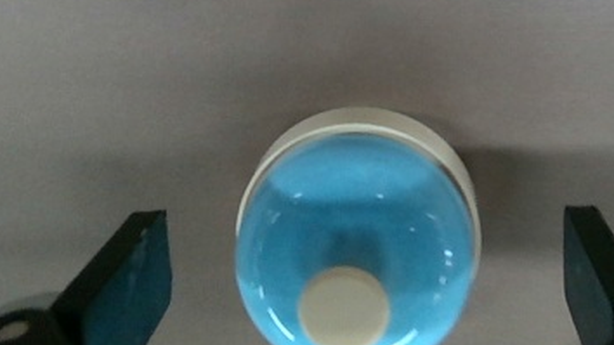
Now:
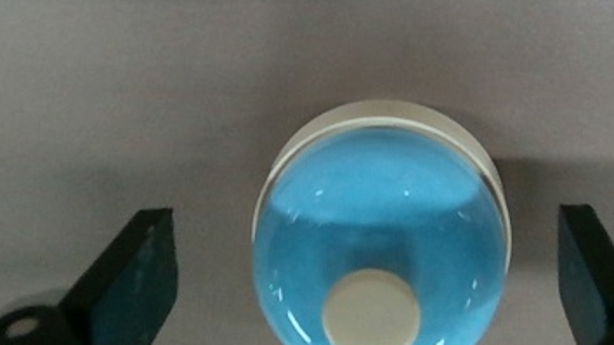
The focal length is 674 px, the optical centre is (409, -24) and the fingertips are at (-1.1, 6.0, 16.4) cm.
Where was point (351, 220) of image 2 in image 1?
[327, 221]
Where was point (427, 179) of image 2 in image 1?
[400, 183]
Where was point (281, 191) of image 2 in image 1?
[262, 194]
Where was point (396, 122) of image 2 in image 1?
[373, 127]
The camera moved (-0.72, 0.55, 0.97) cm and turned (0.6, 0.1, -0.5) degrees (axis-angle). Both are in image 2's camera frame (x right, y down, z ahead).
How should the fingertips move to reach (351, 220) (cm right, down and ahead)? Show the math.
Same point in image 1: (327, 221)
Lens distortion: small
Corrected for the turn = (327, 221) rotated by (-0.6, -0.1, 0.5) degrees = (323, 228)
Parallax in x = 323 − 351 = -28 px
Pixels from centre = 323 − 409 = -86 px
Depth = (focal length × move right − pixels from centre × move ahead) ÷ parallax = (674 × (-0.72) − (-86) × 0.97) ÷ (-28) = (-485.28 − (-83.42)) ÷ (-28) = -401.86 ÷ (-28) = 14.4 cm
Right of the camera = (x − centre x) × depth ÷ focal length = (351 − 409) × 14.4 ÷ 674 = -1.2 cm
Down from the camera = (y − centre y) × depth ÷ focal length = (220 − (-24)) × 14.4 ÷ 674 = 5.2 cm
Offset = (right, down, depth) − fingertips = (-1.2, 5.2, 14.4) − (-1.1, 6.0, 16.4) = (-0.1, -0.8, -2.0) cm
Would the fingertips close on that exact spot? yes
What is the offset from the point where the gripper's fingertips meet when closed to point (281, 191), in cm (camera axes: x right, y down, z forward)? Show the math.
Same point in image 1: (262, 194)
Lens distortion: small
Corrected for the turn = (262, 194) rotated by (-0.6, -0.1, 0.5) degrees = (258, 201)
Parallax in x = 258 − 281 = -23 px
Pixels from centre = 258 − 409 = -151 px
Depth = (focal length × move right − pixels from centre × move ahead) ÷ parallax = (674 × (-0.72) − (-151) × 0.97) ÷ (-23) = (-485.28 − (-146.47)) ÷ (-23) = -338.81 ÷ (-23) = 14.7 cm
Right of the camera = (x − centre x) × depth ÷ focal length = (281 − 409) × 14.7 ÷ 674 = -2.8 cm
Down from the camera = (y − centre y) × depth ÷ focal length = (191 − (-24)) × 14.7 ÷ 674 = 4.7 cm
Offset = (right, down, depth) − fingertips = (-2.8, 4.7, 14.7) − (-1.1, 6.0, 16.4) = (-1.7, -1.3, -1.7) cm
Would the fingertips close on that exact spot? maybe
